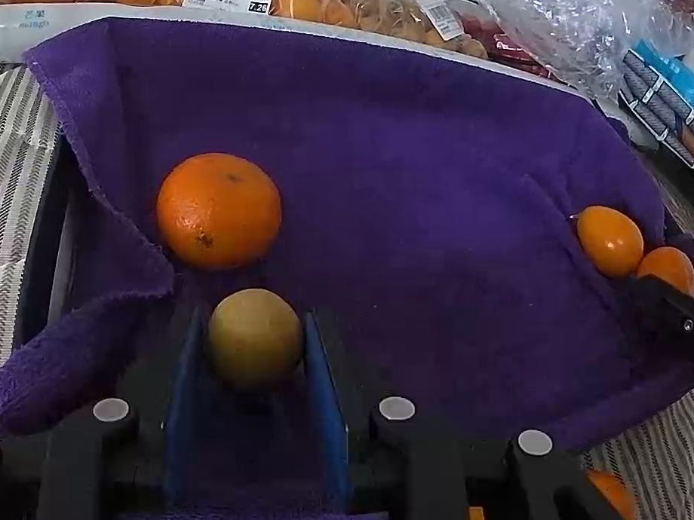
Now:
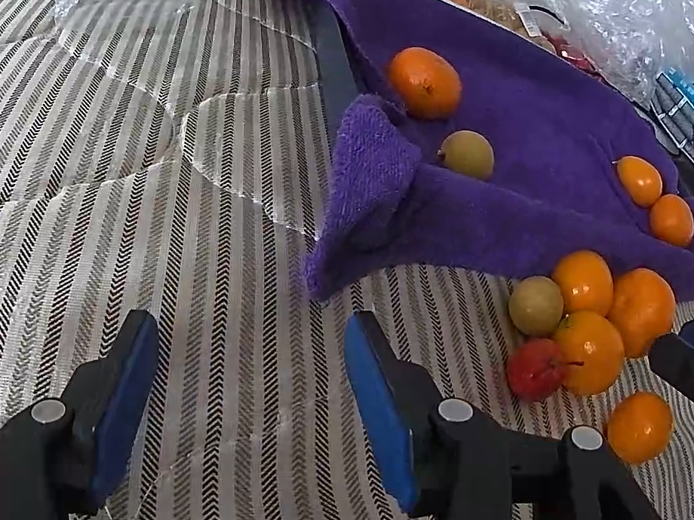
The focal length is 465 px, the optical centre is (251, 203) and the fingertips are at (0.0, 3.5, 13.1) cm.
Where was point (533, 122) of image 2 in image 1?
[440, 188]
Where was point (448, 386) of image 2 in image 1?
out of view
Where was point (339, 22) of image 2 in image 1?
[70, 149]
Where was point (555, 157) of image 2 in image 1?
[472, 240]
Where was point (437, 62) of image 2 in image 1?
[230, 179]
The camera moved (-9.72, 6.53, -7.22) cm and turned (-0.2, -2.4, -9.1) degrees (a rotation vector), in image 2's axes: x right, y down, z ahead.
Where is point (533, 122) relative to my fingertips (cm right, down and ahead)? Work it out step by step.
Same point in image 1: (440, 188)
Lens distortion: too large to triangulate
Depth by eye ~ 27.8 cm
Right of the camera ~ 19.7 cm
Down from the camera ~ -5.7 cm
From the fingertips = (right, down, depth) - fingertips = (19.7, -5.7, 27.8) - (0.0, 3.5, 13.1) = (19.7, -9.2, 14.7) cm
Would closing now pinch that exact spot? no
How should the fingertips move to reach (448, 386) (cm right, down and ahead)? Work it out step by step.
Same point in image 1: out of view, so can't triangulate
Depth by eye ~ 13.9 cm
Right of the camera ~ 6.7 cm
Down from the camera ~ 6.3 cm
From the fingertips = (right, down, depth) - fingertips = (6.7, 6.3, 13.9) - (0.0, 3.5, 13.1) = (6.7, 2.8, 0.8) cm
Would closing now pinch that exact spot? no
